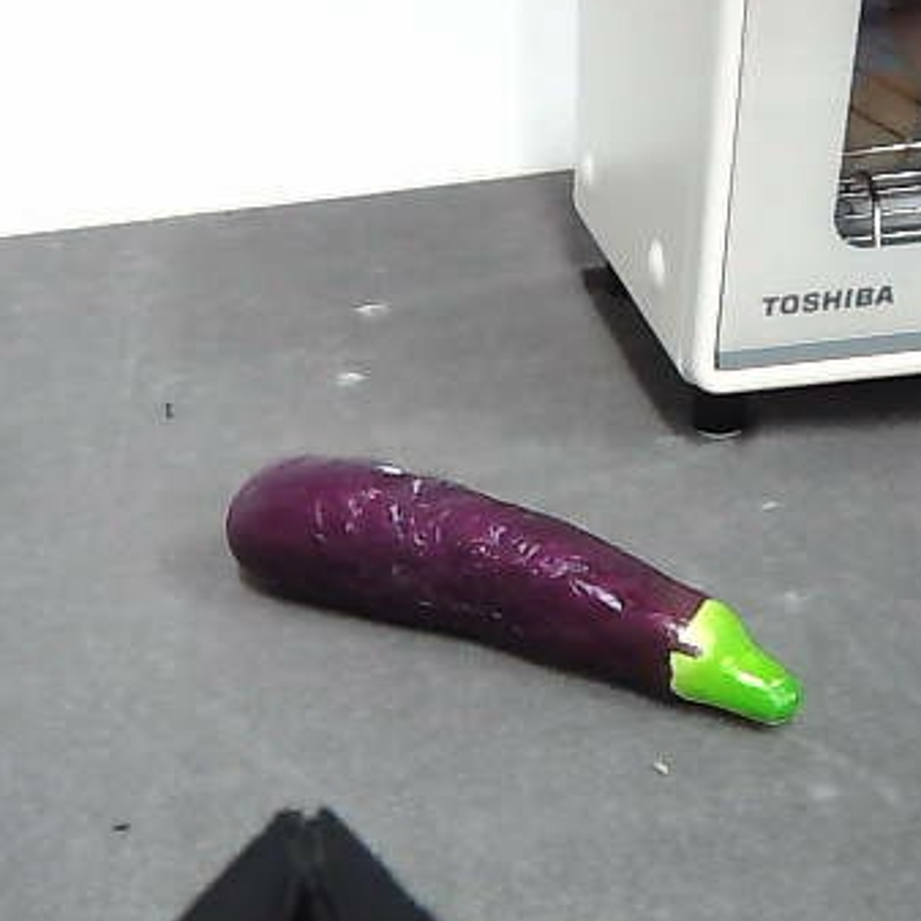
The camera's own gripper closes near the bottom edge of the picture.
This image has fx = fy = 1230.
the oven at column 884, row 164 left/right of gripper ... right
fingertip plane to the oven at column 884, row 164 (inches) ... 11.2
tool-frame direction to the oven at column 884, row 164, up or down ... up
